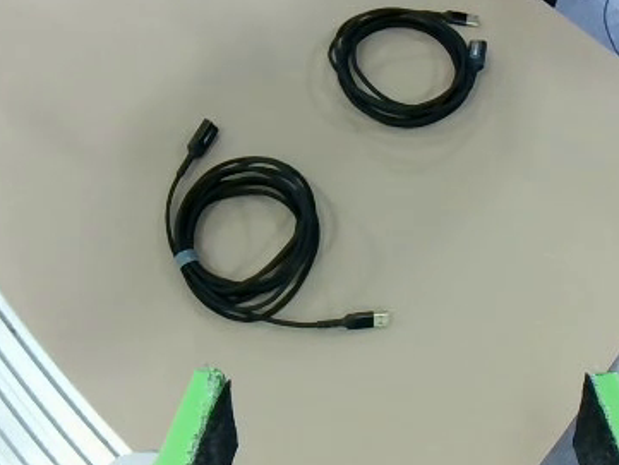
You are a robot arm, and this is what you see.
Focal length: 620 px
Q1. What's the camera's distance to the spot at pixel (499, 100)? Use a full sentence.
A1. The spot at pixel (499, 100) appears at a camera distance of 57.2 cm.

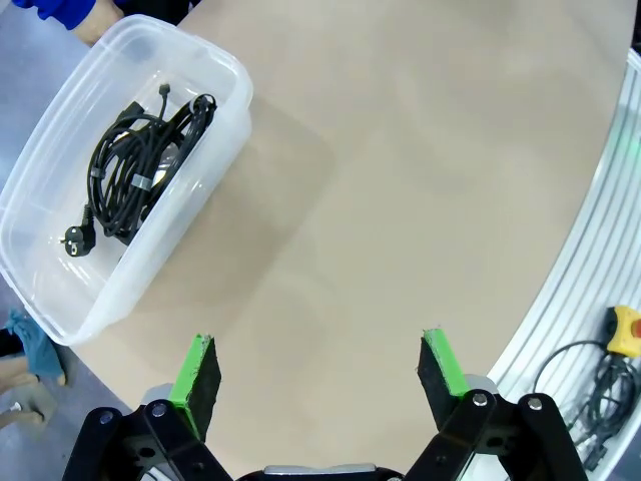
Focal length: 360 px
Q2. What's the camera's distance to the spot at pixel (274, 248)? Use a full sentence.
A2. The spot at pixel (274, 248) appears at a camera distance of 39.9 cm.

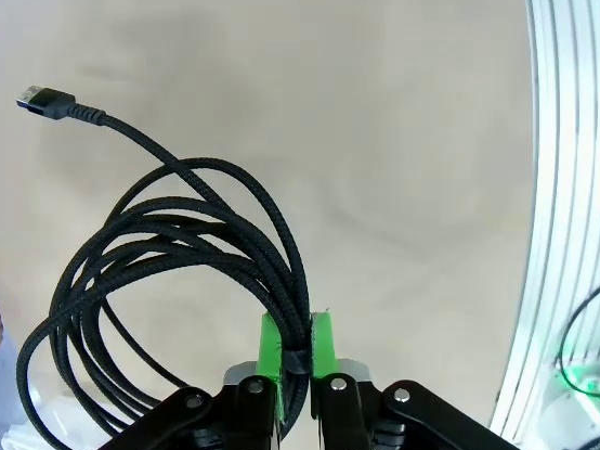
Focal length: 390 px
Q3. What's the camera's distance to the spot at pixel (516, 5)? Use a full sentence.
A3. The spot at pixel (516, 5) appears at a camera distance of 23.2 cm.

